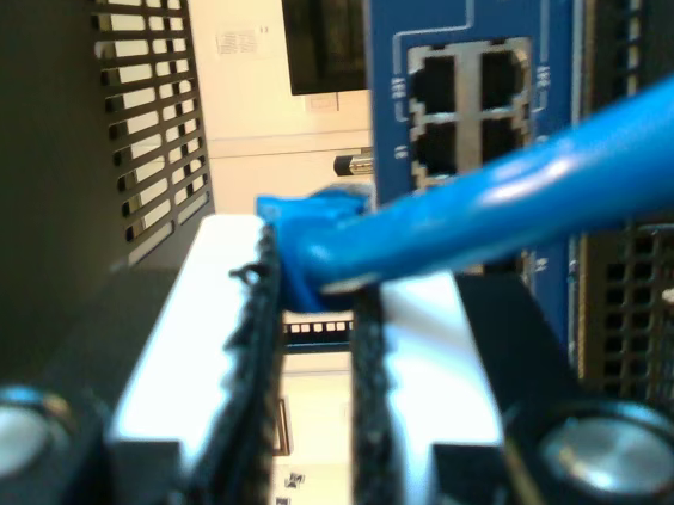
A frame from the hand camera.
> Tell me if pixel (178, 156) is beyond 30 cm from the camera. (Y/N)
Y
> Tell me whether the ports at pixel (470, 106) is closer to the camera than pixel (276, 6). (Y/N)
Y
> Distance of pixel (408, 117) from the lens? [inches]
Roughly 6.5 in from the viewpoint.
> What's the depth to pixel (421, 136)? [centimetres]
Roughly 16.7 cm.
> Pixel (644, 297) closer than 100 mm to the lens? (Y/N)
N
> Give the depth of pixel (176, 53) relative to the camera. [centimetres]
It's 50.9 cm away.
